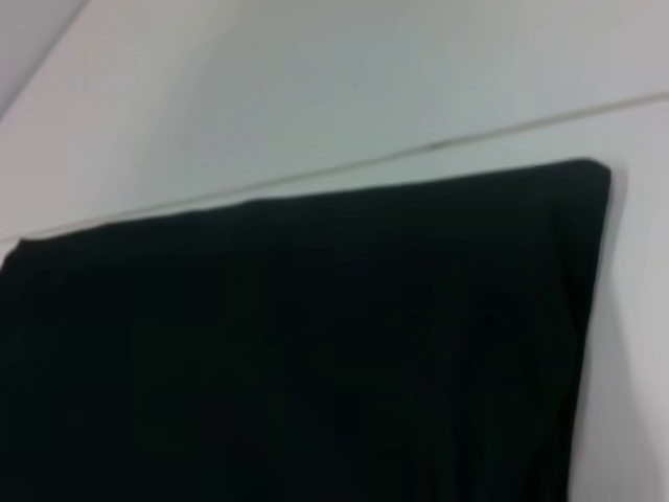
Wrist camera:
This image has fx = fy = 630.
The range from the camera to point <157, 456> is 14 inches.
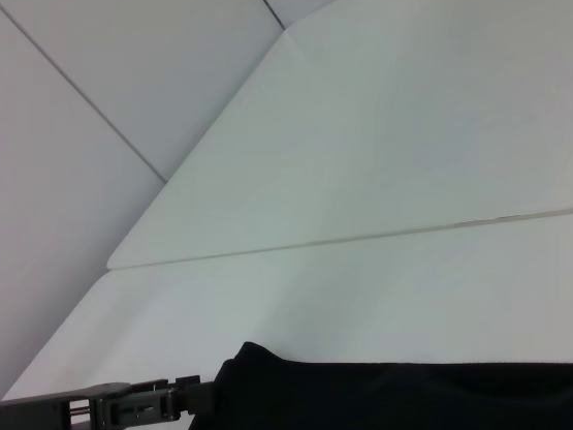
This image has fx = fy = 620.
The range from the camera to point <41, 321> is 34 inches.
